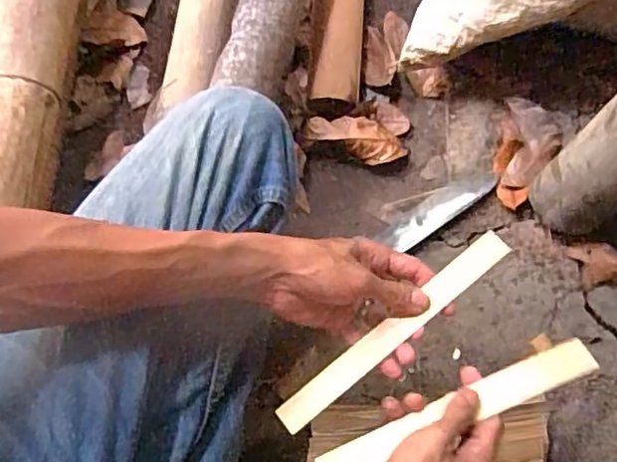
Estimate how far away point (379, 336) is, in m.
0.50
